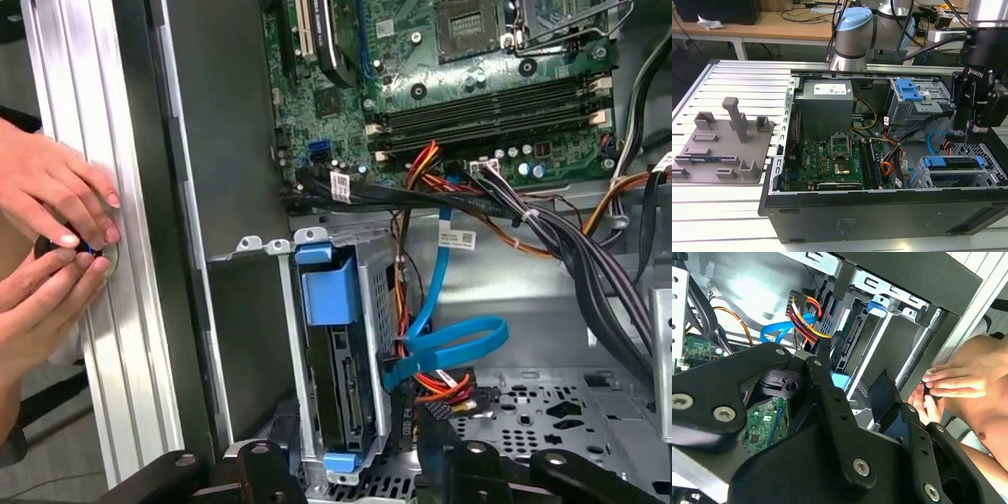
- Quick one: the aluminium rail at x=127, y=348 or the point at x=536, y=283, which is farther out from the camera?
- The aluminium rail at x=127, y=348
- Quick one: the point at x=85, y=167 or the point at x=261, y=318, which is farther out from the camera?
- The point at x=85, y=167
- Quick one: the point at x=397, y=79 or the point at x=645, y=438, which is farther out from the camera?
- The point at x=397, y=79
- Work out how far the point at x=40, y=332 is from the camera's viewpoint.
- 39.7 cm
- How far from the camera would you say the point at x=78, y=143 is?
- 44.6 cm
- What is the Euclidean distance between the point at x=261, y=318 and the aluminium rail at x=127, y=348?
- 24.1 cm
